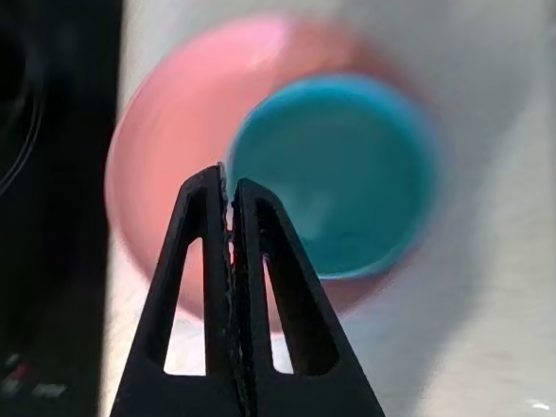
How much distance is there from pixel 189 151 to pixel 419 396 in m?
0.209

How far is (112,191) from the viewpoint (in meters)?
0.390

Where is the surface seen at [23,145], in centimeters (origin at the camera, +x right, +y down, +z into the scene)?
(-19.2, -4.8, 44.8)

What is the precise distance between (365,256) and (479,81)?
141mm

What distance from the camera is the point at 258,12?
1.464ft

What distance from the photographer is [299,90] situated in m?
0.363

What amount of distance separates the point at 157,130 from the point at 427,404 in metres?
0.240

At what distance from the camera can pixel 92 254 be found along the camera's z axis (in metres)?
0.427

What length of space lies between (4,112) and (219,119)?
6.85 inches

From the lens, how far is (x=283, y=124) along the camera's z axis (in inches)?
14.98

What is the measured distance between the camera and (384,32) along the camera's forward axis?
43.3 cm

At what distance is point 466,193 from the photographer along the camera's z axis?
411mm

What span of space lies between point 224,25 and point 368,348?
0.241 meters

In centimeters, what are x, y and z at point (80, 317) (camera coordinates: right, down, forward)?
(-13.8, 7.7, 42.0)

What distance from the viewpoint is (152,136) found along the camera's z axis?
41.1 cm

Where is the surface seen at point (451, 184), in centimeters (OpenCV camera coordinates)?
(10.5, -1.4, 41.2)

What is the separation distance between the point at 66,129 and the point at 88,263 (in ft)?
0.337

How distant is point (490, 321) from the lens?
0.397 meters
